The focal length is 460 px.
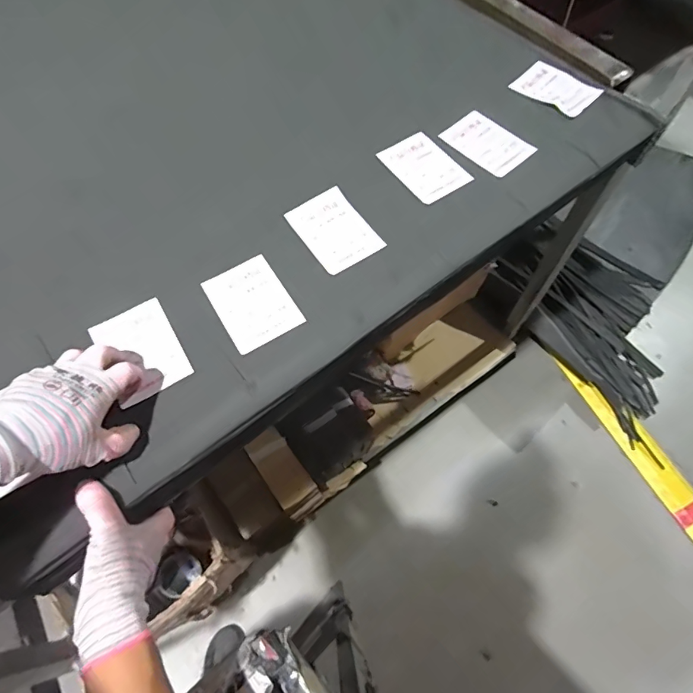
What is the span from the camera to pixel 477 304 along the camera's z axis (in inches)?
51.29

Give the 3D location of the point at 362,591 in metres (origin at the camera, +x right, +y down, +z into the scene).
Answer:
(0.040, 0.627, 1.185)

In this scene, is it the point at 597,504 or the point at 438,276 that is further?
the point at 597,504

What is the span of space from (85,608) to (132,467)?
0.370ft

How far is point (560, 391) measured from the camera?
1.353 meters

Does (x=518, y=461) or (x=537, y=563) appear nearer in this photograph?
(x=537, y=563)

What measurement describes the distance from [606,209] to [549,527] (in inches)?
40.01

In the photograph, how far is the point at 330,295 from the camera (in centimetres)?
50.4

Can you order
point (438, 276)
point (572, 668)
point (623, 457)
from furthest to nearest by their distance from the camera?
1. point (623, 457)
2. point (572, 668)
3. point (438, 276)

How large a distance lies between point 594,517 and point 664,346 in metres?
0.646

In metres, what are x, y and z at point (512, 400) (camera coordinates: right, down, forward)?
(0.489, 0.158, 1.358)

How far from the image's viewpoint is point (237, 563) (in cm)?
92.1

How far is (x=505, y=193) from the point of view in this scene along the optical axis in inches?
22.20

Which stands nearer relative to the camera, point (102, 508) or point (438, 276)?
point (102, 508)

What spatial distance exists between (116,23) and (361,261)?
733 mm

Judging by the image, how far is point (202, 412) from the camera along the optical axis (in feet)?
1.472

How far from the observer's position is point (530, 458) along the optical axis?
1.271m

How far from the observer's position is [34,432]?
35.0 cm

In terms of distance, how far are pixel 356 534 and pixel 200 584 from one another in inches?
20.40

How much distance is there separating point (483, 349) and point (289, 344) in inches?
35.92

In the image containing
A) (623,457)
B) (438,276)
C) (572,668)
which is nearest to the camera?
(438,276)

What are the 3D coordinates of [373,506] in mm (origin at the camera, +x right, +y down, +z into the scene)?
(74, 440, 1267)

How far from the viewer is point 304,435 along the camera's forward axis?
0.987 meters
